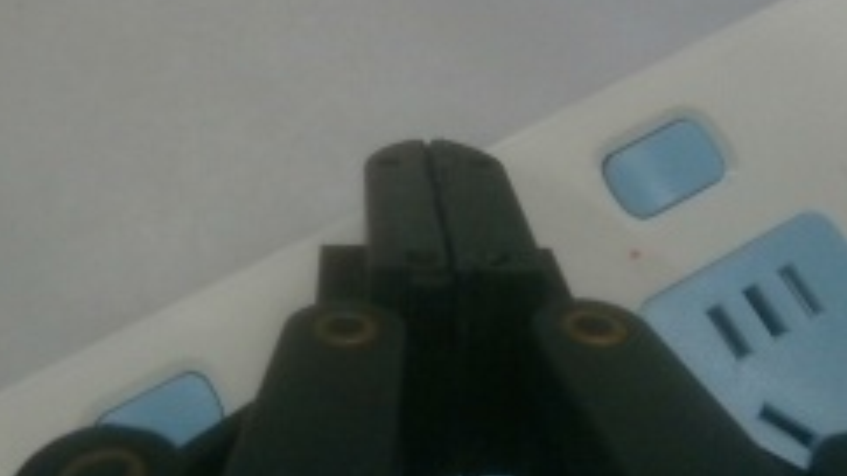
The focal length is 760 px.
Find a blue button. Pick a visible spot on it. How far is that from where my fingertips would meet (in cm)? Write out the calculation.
Where the fingertips would meet: pixel (419, 198), depth ≈ 11.2 cm
Blue button: pixel (666, 162), depth ≈ 11.7 cm
Forward = object depth - fingertip depth = 11.7 - 11.2 = 0.5 cm
Right of the fingertips ≈ 3.8 cm
Down from the fingertips ≈ -0.5 cm
Straight-line distance = √(forward² + right² + down²) = √(0.5² + 3.8² + (-0.5)²) = 3.9 cm
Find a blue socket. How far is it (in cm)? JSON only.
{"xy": [810, 341], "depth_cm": 10.7}
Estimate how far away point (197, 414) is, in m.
0.106
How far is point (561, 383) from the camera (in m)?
0.064
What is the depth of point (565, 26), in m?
0.158
